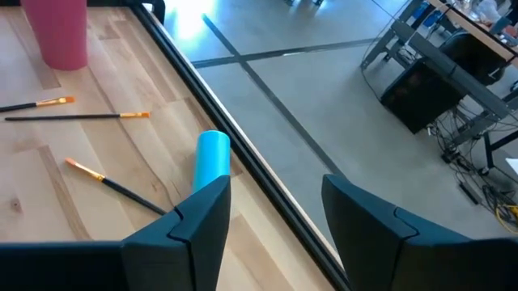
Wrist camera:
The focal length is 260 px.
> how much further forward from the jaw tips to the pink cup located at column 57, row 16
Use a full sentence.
The forward distance from the fingertips along the gripper's axis to the pink cup located at column 57, row 16 is 28.3 centimetres.
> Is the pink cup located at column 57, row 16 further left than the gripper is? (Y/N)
Y
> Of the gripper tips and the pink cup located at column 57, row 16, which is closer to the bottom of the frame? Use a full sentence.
The gripper tips are closer to the bottom edge than the pink cup located at column 57, row 16.
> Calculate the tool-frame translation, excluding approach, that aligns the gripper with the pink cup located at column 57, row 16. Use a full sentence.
The alignment correction needed for the pink cup located at column 57, row 16 in the tool frame is 27.5 centimetres left and 9.1 centimetres up.
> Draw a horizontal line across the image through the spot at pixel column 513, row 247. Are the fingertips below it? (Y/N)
N.
